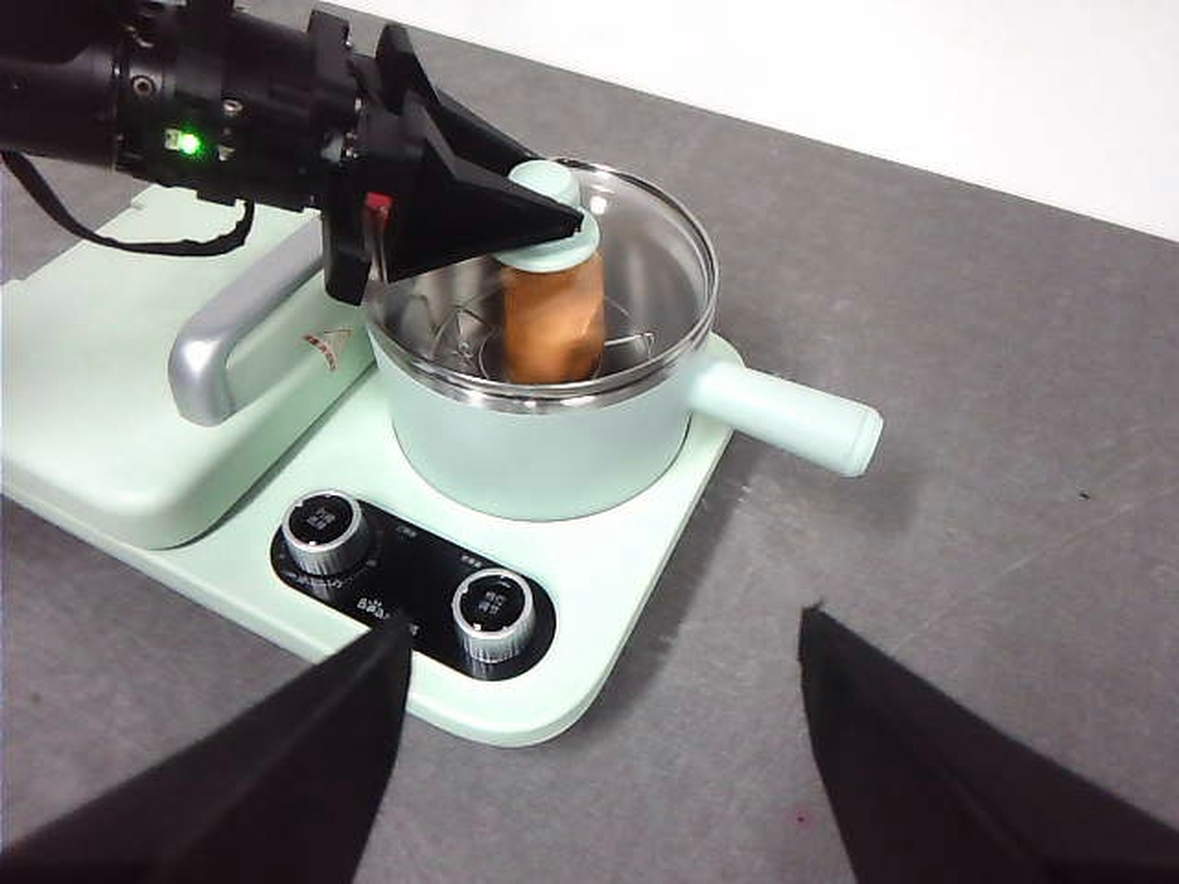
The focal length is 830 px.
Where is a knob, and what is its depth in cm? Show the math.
Pixel: (492, 608)
Edges: (486, 569), (501, 660)
Span in the image = √((501 − 486)² + (660 − 569)²) = 92 px
Real span ≈ 3.7 cm
Distance = focal length × real span / span in the image = 830 × 3.7 / 92 = 33.4 cm
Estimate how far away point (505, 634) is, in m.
0.330
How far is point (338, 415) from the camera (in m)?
0.419
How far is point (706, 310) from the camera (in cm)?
35.3
